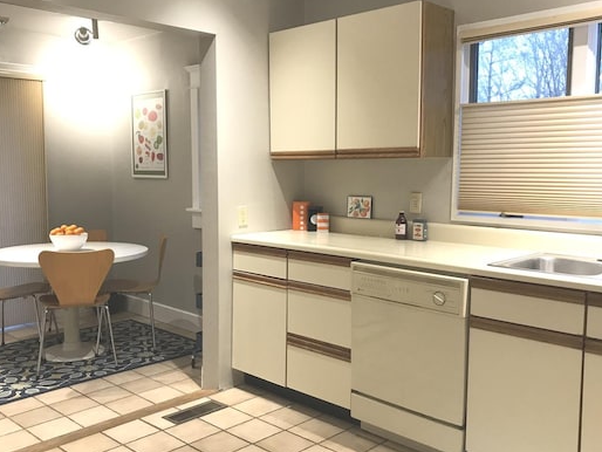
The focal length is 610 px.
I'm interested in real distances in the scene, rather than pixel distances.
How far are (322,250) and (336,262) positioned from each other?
100mm

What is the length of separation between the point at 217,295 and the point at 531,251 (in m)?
1.73

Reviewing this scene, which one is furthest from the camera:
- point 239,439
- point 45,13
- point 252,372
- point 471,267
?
point 45,13

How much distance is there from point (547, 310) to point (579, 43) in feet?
4.30

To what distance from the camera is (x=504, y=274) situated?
235 cm

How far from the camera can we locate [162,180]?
5.08 meters

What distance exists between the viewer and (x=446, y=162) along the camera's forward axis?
3.24m

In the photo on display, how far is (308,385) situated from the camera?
3.20m

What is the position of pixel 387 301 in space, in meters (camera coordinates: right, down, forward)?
(0.39, 0.34, 2.76)

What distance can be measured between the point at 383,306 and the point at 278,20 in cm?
195

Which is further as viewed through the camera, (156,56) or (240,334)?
(156,56)

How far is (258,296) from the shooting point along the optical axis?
11.2ft

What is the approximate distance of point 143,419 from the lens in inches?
125

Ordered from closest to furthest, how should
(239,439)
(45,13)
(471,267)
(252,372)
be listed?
(471,267), (239,439), (252,372), (45,13)

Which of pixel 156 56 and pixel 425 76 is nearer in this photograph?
pixel 425 76

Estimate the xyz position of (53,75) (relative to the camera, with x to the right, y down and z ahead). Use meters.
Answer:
(-2.06, -1.25, 5.08)

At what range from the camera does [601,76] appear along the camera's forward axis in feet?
8.99

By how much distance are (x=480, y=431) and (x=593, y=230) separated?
1.05 meters

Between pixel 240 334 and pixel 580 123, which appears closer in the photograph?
pixel 580 123

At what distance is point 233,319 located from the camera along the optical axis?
3585 mm

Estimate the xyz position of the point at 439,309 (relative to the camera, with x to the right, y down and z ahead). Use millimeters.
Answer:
(583, 351, 2549)

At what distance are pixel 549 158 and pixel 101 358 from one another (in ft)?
10.2

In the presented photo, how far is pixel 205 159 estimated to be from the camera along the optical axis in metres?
3.49
